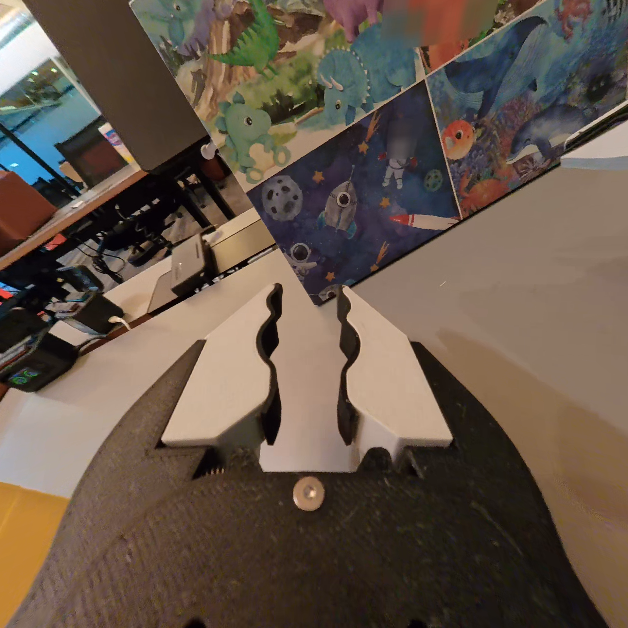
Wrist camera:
Guess how far the surface at (206, 362) is from the lens. Report lengths in inches. No need to be exact. Write numbers in words.
Three inches.
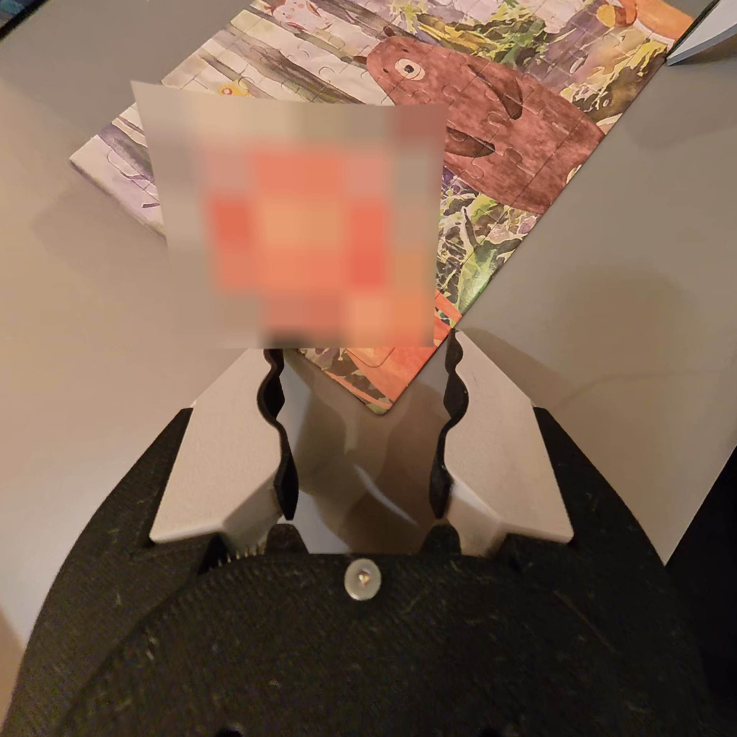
Guess how far the surface at (136, 315) is from the lens. Report lengths in inches. No need to be exact. Write numbers in words.
Six inches.
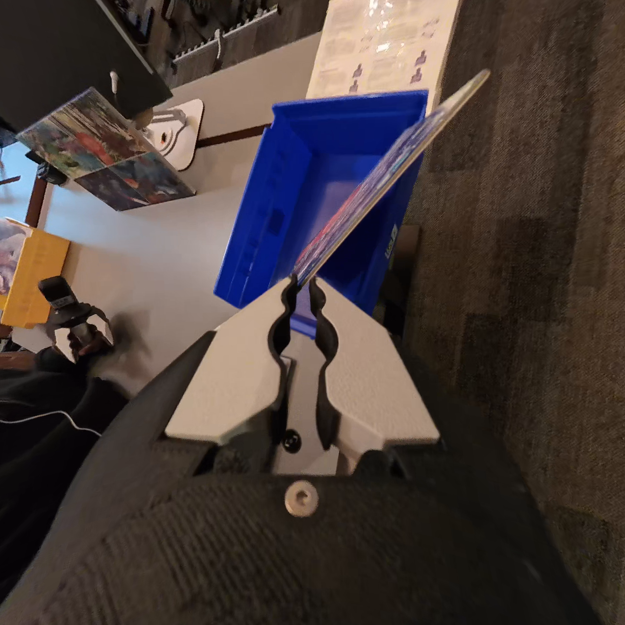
Guess how far the surface at (619, 115) is from the lens. Report lengths in inches. No need to be exact. Write numbers in words.
Thirty-three inches.
